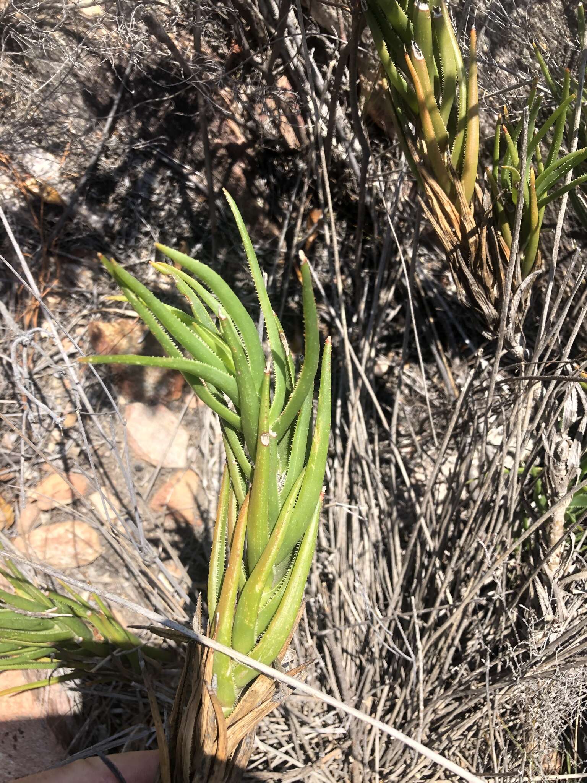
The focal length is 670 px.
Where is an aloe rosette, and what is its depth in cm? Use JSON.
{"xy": [251, 448], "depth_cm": 43.7}
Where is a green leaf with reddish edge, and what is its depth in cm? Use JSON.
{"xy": [266, 314], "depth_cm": 44.4}
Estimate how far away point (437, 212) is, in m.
0.518
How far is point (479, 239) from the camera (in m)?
0.518
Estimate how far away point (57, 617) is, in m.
0.626
